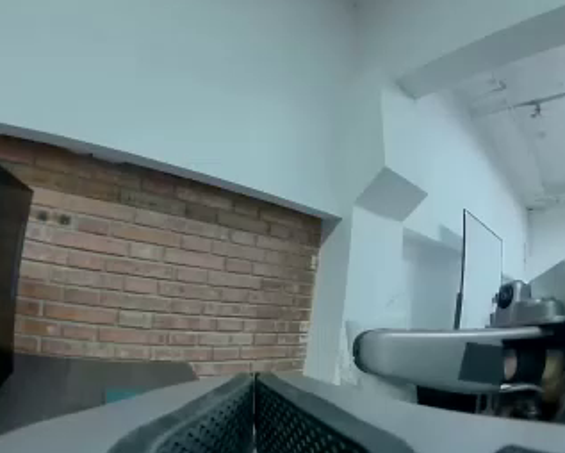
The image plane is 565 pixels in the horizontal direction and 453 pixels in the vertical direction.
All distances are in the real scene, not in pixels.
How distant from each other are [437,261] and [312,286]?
1098 mm

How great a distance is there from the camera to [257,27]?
1.07 m

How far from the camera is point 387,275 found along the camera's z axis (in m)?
1.31

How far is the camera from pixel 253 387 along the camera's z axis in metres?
0.10

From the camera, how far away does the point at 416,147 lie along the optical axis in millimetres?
1300

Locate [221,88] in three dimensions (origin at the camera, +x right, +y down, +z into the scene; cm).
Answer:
(-21.7, -52.0, 93.5)

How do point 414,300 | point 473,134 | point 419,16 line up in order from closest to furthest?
point 419,16, point 414,300, point 473,134

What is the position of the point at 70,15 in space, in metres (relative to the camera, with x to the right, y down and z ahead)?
(-0.687, -0.734, 0.618)

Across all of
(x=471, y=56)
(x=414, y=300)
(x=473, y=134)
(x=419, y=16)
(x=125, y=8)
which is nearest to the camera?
(x=125, y=8)

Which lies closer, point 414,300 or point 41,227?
point 41,227

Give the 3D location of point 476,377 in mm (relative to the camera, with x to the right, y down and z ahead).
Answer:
(97, 72, 108)

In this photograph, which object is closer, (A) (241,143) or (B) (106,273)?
(B) (106,273)

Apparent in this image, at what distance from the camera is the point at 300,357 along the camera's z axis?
1190mm

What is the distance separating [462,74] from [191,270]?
1560mm

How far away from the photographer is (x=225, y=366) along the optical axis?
3.180 ft

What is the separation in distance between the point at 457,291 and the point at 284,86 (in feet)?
6.57

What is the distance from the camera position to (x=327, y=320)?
1174 mm

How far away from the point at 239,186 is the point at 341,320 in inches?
27.54

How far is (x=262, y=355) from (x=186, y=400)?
1.11m

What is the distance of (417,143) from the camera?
1321 mm

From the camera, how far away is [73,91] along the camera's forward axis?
0.63 metres

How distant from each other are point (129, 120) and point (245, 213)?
1.826ft

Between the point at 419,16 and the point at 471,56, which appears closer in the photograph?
the point at 471,56
